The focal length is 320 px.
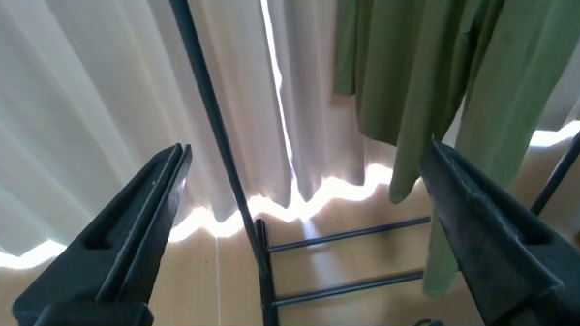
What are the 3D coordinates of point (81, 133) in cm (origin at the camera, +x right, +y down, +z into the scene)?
(-48.6, -6.8, 71.2)

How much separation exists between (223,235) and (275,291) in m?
0.244

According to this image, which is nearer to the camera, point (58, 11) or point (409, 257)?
point (58, 11)

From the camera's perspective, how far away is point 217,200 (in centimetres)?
92.1

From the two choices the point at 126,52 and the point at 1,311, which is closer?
the point at 126,52

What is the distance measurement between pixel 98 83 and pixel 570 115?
51.10 inches

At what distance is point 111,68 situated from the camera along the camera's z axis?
624mm

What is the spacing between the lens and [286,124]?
769mm

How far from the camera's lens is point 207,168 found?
83.5cm

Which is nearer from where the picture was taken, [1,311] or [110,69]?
[110,69]

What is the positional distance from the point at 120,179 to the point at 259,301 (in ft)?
1.592

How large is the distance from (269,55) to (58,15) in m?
0.386

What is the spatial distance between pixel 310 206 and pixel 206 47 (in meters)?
0.562

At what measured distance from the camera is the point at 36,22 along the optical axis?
0.545 meters

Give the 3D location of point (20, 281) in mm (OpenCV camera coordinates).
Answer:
(-851, 377, 949)

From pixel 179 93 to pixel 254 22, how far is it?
0.730 ft

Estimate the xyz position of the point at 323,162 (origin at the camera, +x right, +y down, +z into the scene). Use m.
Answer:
(0.095, -0.003, 0.907)

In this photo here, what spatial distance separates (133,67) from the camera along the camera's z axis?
62.7 cm

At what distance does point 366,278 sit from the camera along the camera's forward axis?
821 millimetres

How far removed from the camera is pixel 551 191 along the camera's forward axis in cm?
75.0

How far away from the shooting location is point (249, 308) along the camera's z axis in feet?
2.611
